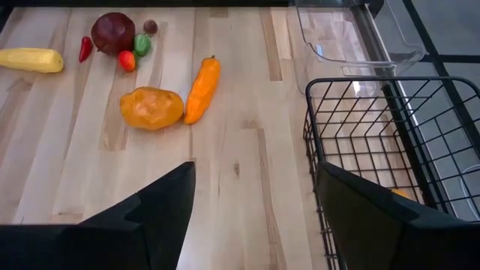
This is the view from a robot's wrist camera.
Estimate how far from the lens the dark red fruit located at (x=113, y=33) is.
Answer:
41.3 centimetres
Work out how far the orange fruit located at (x=151, y=107) is from the carrot located at (x=202, y=88).
Answer:
8.8 centimetres
Looking at the picture, what's the actual width of the carrot located at (x=202, y=88)?
Answer:
3.8 centimetres
What's the distance from my viewpoint to the yellow corn cob located at (x=30, y=61)?
Answer:
40.3 centimetres
